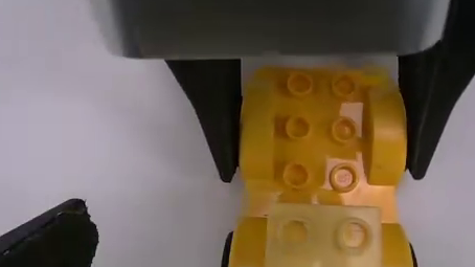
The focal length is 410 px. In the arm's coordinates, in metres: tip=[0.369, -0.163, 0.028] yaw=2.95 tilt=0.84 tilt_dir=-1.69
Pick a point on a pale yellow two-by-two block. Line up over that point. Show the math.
Pale yellow two-by-two block: pixel (323, 263)
Where the gripper would land: (296, 227)
Offset right in the picture ≈ 0.007 m
Offset up in the picture ≈ -0.009 m
Picture right, in the arm's axes = (cos(yaw), sin(yaw)) = (cos(2.95), sin(2.95)) = (-0.982, 0.190)
Picture up, in the arm's axes = (-sin(yaw), cos(yaw)) = (-0.190, -0.982)
Move = offset right × picture right + offset up × picture up = 0.007 × (-0.982, 0.190) + (-0.009) × (-0.190, -0.982) = (-0.005, 0.010) m
New position = tip + move = (0.369, -0.163) + (-0.005, 0.010) = (0.364, -0.153) m
Distance to move = √((-0.005)² + 0.010²) = 0.011 m
Already lined up (within 0.02 m)? 0.011 < 0.02, so yes
